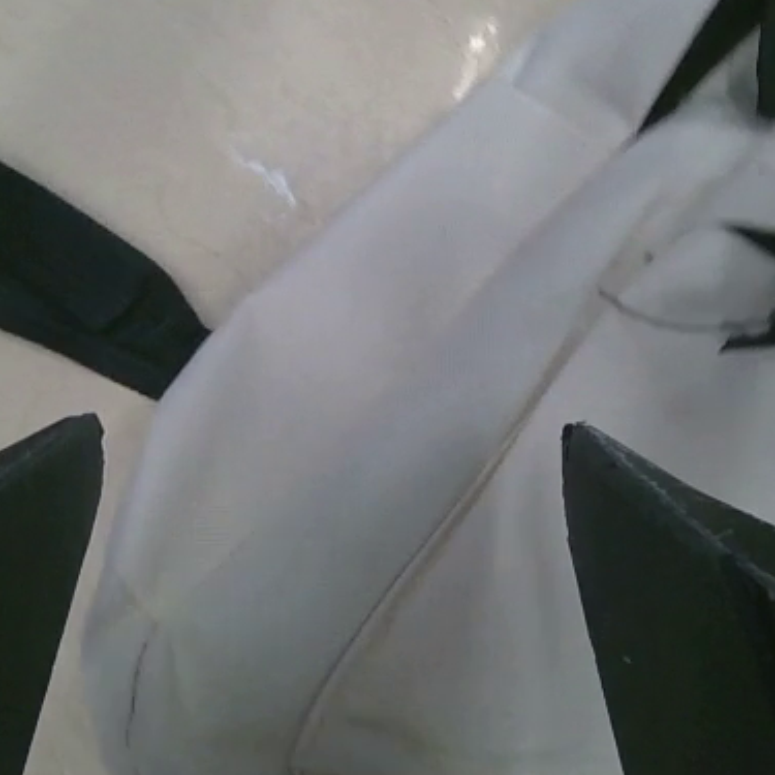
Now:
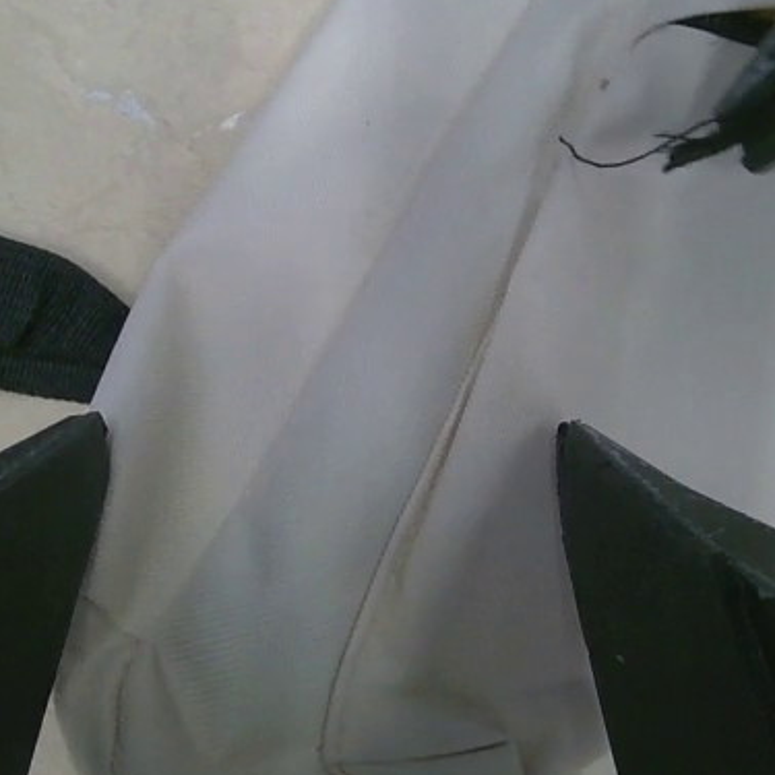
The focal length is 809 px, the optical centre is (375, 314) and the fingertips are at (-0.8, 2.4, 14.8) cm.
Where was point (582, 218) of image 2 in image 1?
[615, 361]
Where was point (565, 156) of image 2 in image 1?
[605, 307]
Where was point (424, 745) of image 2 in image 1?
[376, 772]
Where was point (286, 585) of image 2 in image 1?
[290, 602]
